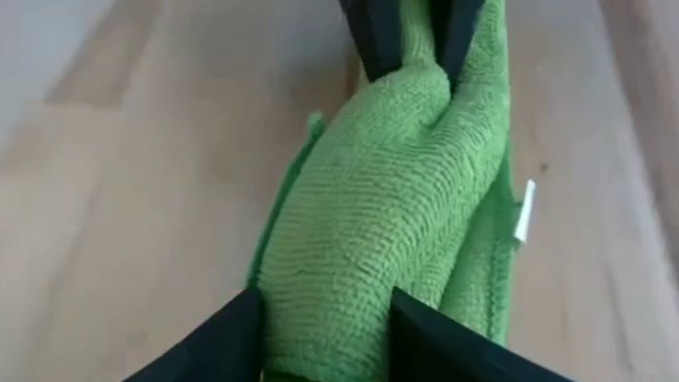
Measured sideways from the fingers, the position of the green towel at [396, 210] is 0.016 m right.
